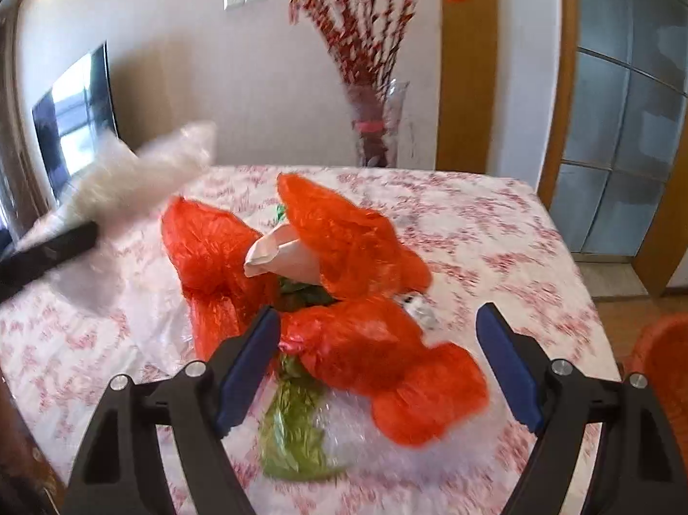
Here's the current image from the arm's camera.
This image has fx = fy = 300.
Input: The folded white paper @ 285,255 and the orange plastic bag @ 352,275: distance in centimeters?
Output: 4.9
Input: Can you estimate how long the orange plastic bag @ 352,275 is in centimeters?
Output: 12.4
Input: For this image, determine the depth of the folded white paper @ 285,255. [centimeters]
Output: 18.9
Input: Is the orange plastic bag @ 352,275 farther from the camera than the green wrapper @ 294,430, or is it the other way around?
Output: orange plastic bag
